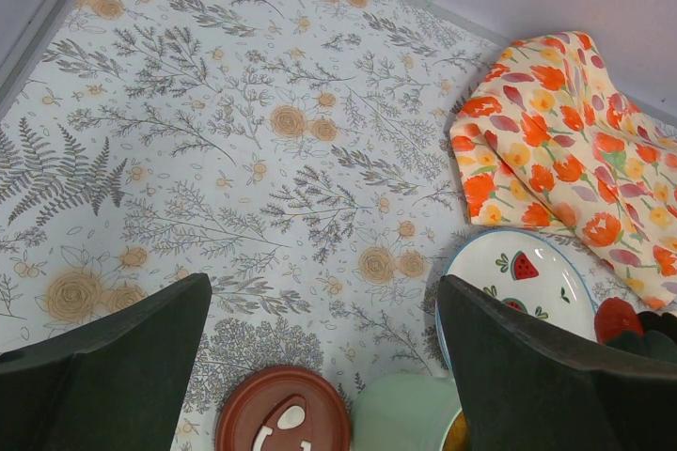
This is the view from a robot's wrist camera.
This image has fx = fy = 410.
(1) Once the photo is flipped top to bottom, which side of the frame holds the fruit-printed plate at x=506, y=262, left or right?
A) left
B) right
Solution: B
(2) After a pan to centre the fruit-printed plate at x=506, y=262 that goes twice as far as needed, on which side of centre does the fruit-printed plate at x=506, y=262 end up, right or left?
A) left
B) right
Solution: A
